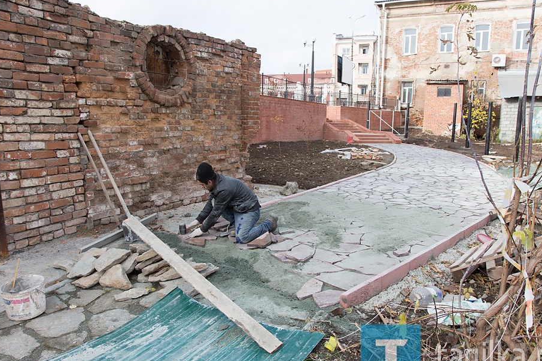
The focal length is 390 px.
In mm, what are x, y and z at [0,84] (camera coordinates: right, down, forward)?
(-3074, -1093, 4396)

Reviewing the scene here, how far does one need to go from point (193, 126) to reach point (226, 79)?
1.27 meters

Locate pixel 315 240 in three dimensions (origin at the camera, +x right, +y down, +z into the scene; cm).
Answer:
(60, 81, 519)

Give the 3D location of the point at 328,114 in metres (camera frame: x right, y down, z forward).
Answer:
(3.35, -3.83, 22.37)

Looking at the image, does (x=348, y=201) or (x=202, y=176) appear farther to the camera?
(x=348, y=201)

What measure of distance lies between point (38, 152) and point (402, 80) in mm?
27292

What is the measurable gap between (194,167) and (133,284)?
343 centimetres

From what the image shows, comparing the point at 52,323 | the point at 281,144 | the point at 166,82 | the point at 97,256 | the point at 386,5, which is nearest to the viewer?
the point at 52,323

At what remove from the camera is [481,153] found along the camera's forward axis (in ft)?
52.4

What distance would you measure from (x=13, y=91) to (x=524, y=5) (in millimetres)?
29582

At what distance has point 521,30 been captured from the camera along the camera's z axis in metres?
25.0

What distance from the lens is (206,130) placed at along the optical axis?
287 inches

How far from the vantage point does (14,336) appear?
308 centimetres

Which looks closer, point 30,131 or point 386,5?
point 30,131

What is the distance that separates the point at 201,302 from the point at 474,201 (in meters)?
6.05

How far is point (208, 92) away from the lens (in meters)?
7.22

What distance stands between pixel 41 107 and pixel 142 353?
138 inches

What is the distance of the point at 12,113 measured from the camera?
177 inches

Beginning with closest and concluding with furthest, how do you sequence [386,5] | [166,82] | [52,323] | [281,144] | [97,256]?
1. [52,323]
2. [97,256]
3. [166,82]
4. [281,144]
5. [386,5]

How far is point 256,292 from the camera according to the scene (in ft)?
12.3

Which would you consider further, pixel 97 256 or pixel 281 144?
pixel 281 144

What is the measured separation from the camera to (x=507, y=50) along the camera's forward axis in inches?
993

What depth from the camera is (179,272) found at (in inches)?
144
